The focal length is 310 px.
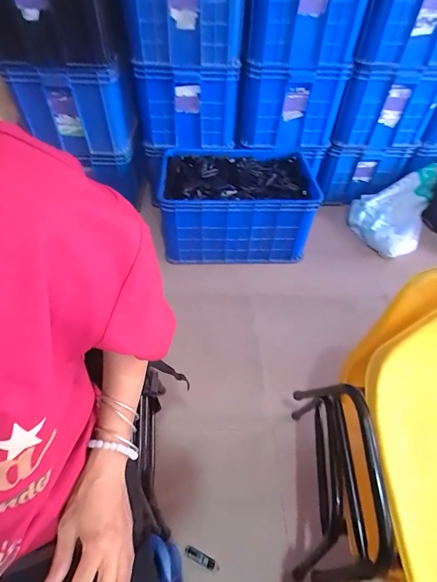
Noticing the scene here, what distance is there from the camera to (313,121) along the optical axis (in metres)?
1.221

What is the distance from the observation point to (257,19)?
1.090 meters

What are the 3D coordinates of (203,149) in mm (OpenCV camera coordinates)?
(-61, -583, 1287)

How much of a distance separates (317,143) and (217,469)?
1249mm

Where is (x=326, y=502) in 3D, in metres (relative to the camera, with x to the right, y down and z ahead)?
(0.195, 0.383, 0.563)

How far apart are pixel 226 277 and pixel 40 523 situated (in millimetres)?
1022

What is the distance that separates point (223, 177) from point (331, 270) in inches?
25.71

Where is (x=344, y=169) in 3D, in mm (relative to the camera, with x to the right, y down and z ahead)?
(562, -543, 1396)

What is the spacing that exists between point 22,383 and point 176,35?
123.6 cm

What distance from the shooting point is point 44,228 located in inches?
6.94

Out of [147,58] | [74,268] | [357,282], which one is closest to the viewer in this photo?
[74,268]

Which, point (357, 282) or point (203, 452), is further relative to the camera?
point (357, 282)

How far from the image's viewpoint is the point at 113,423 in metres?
0.359

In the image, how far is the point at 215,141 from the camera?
127.8 centimetres

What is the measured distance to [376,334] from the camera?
0.548m

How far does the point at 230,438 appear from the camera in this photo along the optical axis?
0.905m

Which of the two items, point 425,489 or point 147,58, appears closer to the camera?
point 425,489

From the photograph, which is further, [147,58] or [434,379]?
[147,58]

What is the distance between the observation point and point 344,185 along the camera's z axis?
1446 mm

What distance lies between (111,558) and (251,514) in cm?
60.8

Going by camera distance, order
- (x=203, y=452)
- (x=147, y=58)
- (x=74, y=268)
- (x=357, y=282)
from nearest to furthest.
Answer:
1. (x=74, y=268)
2. (x=203, y=452)
3. (x=147, y=58)
4. (x=357, y=282)

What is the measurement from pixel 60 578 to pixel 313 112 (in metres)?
1.416

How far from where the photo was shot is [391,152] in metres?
1.316
